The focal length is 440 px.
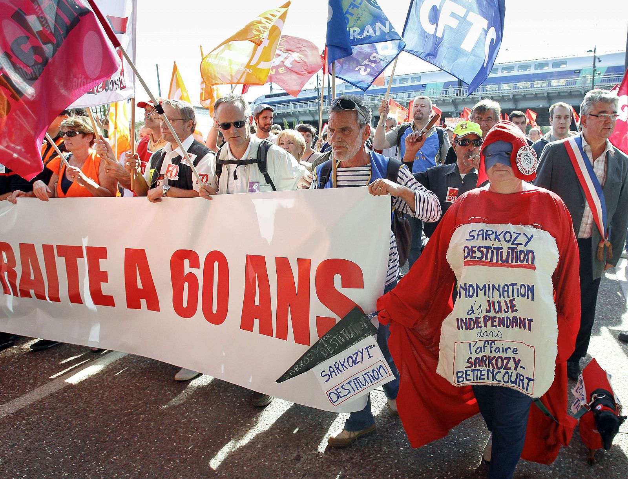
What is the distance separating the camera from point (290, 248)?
2.58 m

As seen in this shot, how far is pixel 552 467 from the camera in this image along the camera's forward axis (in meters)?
2.29

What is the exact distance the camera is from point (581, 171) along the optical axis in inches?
124

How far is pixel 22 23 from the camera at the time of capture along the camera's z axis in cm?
251

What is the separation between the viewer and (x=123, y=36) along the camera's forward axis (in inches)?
122

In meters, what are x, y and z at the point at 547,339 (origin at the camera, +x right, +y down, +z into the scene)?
(0.98, 0.42, 1.87)

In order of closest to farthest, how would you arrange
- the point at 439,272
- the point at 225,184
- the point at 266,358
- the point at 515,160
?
the point at 515,160
the point at 439,272
the point at 266,358
the point at 225,184

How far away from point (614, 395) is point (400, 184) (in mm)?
1619

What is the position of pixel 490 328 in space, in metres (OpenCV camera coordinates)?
(0.79, 0.40, 1.98)

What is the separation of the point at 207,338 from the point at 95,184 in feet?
5.62

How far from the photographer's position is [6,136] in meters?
2.48

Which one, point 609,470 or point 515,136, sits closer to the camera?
point 515,136

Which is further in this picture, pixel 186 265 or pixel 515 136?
pixel 186 265

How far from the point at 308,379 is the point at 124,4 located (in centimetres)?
285

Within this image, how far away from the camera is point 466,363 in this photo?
80.3 inches

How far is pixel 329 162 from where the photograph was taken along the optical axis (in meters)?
2.71

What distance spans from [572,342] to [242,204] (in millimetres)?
1919

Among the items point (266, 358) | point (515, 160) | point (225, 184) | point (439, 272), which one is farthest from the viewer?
point (225, 184)

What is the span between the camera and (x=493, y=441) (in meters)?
2.05

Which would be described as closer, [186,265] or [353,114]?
[353,114]

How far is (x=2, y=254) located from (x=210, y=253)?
2357mm

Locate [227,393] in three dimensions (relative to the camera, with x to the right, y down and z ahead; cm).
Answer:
(-62, 110, 316)

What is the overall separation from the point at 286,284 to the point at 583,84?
59853 millimetres
